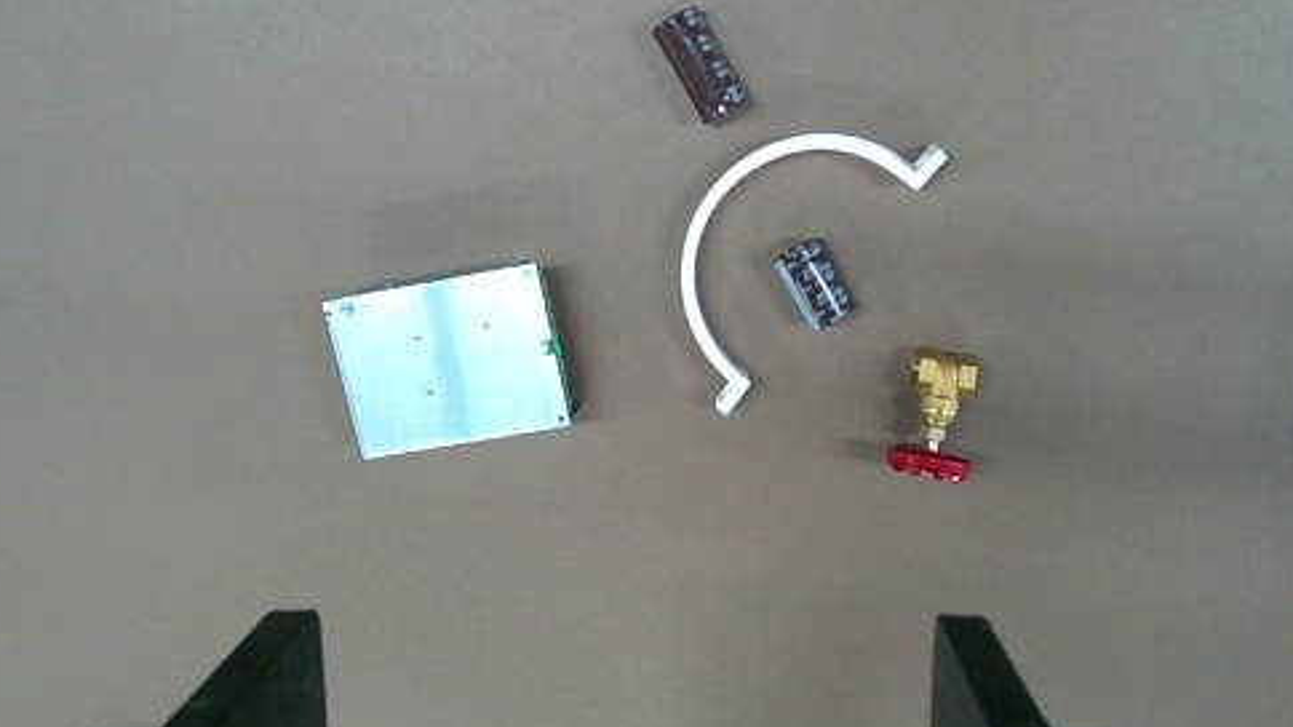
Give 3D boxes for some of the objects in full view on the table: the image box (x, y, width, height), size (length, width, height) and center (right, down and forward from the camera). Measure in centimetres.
1. white curved plastic part: [681, 134, 267, 280], [19.4, 9.3, 2.4], [7.4, -7.3, 60.0] cm
2. brass valve: [914, 347, 64, 105], [5.4, 3.5, 2.9], [17.4, 2.0, 61.2] cm

